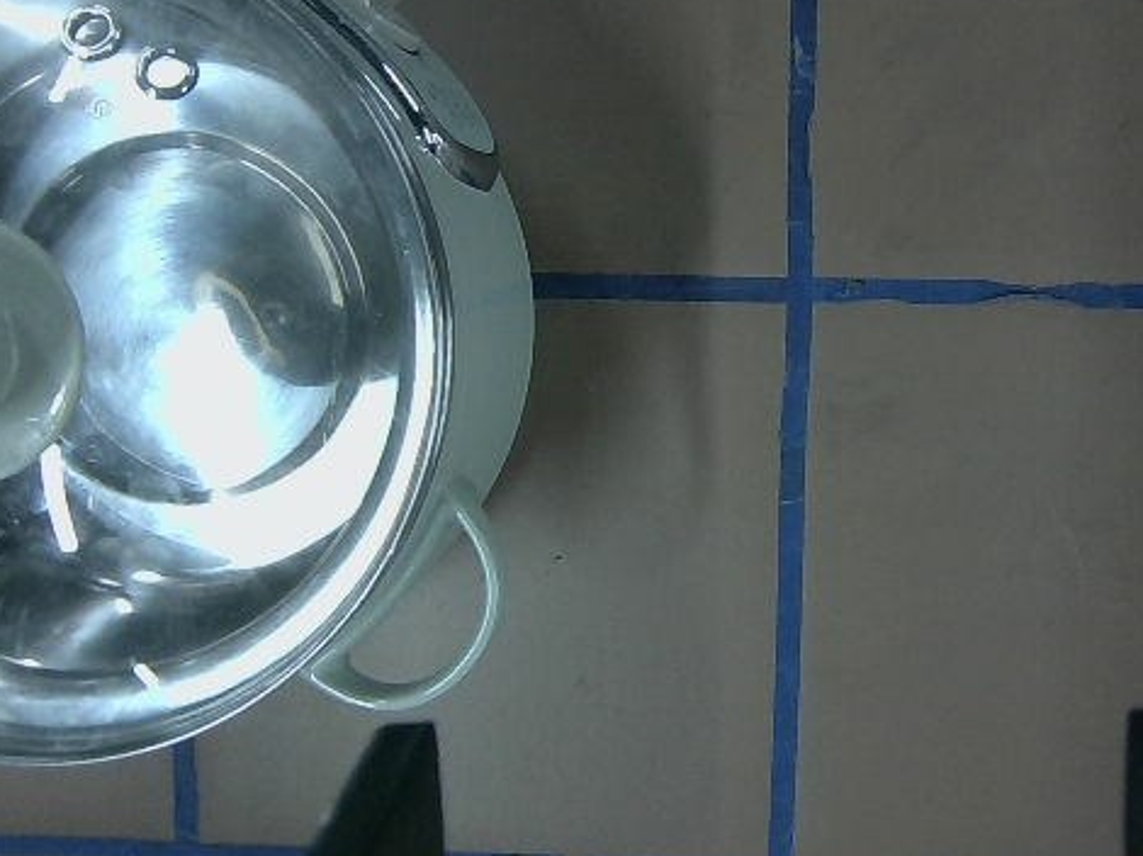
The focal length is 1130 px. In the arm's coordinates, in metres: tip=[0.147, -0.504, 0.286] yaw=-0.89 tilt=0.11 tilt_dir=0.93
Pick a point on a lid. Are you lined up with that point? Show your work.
Lid: pixel (142, 100)
Where the gripper would land: (744, 476)
Gap right in the image ≈ -0.188 m
Gap up in the image ≈ 0.134 m
Image right, in the arm's axes = (cos(yaw), sin(yaw)) = (cos(-0.89), sin(-0.89)) = (0.629, -0.777)
Image up, in the arm's axes = (-sin(yaw), cos(yaw)) = (0.777, 0.629)
Move = gap right × image right + gap up × image up = -0.188 × (0.629, -0.777) + 0.134 × (0.777, 0.629) = (-0.014, 0.230) m
Target = tip + move = (0.147, -0.504) + (-0.014, 0.230) = (0.133, -0.274) m
Distance to move = √((-0.014)² + 0.230²) = 0.230 m
Lined up (within 0.02 m)? 0.230 ≥ 0.02, so no
